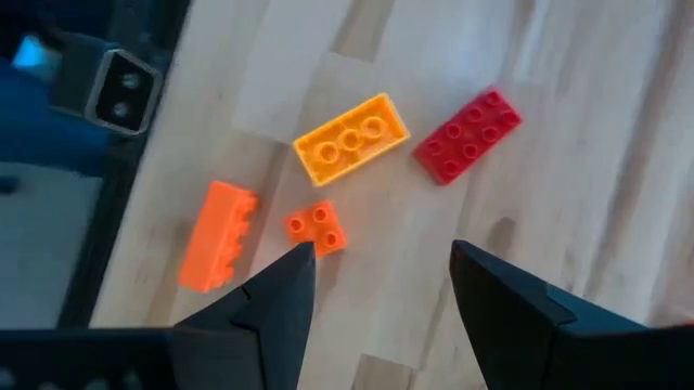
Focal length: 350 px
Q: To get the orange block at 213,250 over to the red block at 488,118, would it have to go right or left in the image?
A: right
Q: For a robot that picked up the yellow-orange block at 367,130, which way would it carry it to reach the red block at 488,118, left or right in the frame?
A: right
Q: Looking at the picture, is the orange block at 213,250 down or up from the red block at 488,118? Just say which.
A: down
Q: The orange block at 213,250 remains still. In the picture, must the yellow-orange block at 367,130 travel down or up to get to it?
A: down
